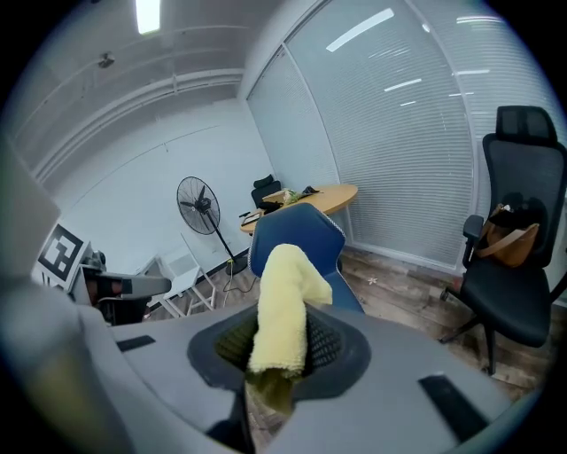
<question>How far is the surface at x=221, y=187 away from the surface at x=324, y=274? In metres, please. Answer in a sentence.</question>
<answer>Taking depth into account, the surface at x=221, y=187 and the surface at x=324, y=274 are 1.820 metres apart.</answer>
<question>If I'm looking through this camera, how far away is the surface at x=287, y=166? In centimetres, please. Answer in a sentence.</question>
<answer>The range from the camera to the surface at x=287, y=166 is 166.3 centimetres.</answer>
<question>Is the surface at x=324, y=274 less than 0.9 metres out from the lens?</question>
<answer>Yes.</answer>
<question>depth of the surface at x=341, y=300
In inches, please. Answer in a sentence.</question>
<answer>The range from the camera to the surface at x=341, y=300 is 20.0 inches.</answer>
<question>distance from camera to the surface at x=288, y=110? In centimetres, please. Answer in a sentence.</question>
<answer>Looking through the camera, the surface at x=288, y=110 is about 115.6 centimetres away.</answer>
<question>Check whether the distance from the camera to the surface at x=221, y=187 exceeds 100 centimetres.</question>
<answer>Yes.</answer>
